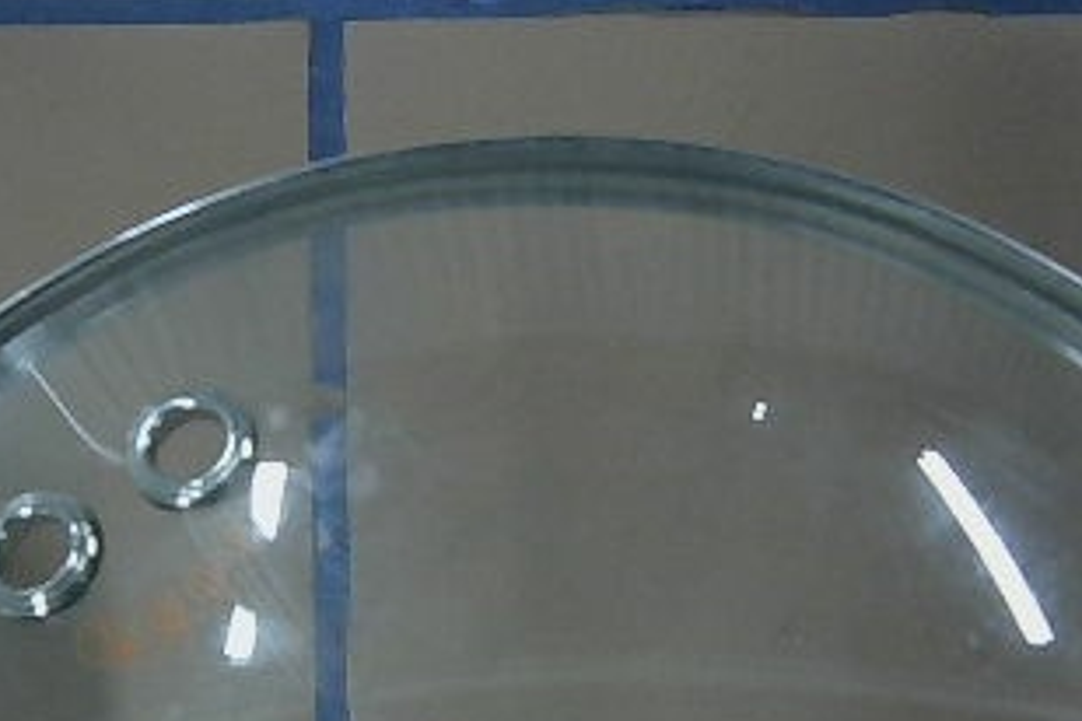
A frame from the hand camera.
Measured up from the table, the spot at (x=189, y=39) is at 0.0 cm.
